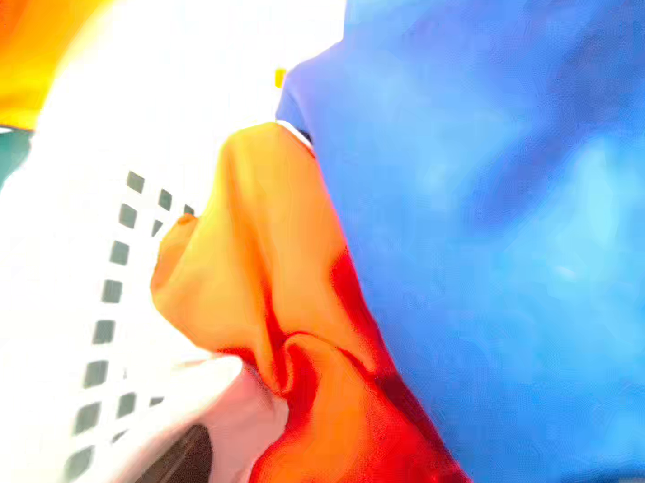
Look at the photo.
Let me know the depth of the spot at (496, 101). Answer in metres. 0.06 metres.
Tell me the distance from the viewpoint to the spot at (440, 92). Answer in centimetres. 7 centimetres.
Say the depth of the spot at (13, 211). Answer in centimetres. 8 centimetres.
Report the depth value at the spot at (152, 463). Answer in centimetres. 7 centimetres.
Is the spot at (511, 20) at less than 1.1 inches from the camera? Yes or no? No.
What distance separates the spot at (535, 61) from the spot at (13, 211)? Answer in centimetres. 12 centimetres.
